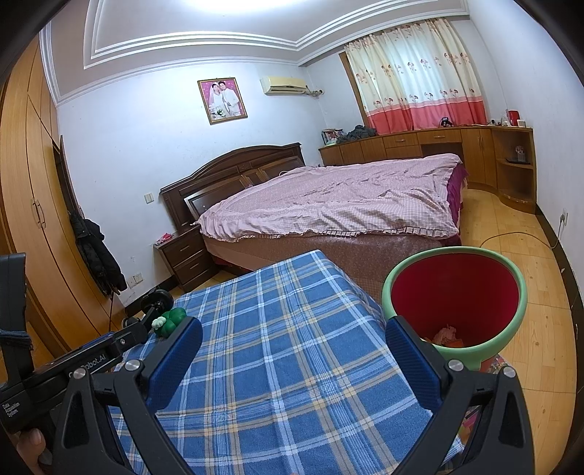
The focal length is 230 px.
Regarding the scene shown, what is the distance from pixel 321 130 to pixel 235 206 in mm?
2531

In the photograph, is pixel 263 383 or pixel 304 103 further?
pixel 304 103

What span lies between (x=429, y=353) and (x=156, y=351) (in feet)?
0.376

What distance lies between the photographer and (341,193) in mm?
1352

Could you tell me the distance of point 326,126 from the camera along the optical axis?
11.618 ft

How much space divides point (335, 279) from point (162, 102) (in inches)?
103.98

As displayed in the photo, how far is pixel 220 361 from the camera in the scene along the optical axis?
0.334 meters

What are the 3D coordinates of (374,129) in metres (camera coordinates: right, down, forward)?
(1.214, -1.855, 2.816)

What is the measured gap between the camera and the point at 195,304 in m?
0.536

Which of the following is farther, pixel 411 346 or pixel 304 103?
pixel 304 103

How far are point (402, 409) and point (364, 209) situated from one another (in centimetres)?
80.7

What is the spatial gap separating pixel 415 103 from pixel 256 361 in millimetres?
3471

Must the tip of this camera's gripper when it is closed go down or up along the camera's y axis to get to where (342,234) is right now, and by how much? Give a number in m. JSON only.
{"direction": "up", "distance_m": 0.117}

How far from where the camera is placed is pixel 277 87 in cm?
260.3

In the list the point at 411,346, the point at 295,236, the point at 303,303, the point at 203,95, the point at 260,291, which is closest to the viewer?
the point at 411,346

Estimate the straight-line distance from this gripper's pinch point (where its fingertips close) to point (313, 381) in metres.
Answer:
0.180

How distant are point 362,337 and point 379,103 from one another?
11.227 ft

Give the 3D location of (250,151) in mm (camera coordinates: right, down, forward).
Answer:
(-537, -1295, 2579)

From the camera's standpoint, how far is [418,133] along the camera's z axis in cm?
227.8

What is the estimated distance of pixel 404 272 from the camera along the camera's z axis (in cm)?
36.7

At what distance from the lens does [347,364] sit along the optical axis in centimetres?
26.1

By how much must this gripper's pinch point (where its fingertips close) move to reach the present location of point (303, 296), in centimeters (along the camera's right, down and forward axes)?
(1.9, 4.6, 30.6)

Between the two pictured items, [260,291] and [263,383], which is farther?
[260,291]

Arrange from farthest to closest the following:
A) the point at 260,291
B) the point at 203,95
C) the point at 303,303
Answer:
the point at 203,95, the point at 260,291, the point at 303,303

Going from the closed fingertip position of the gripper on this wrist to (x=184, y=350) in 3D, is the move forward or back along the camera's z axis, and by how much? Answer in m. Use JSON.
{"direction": "back", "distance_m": 0.038}

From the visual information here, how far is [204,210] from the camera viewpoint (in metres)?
2.165

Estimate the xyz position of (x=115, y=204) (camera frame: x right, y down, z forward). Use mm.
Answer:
(-1713, -484, 1632)
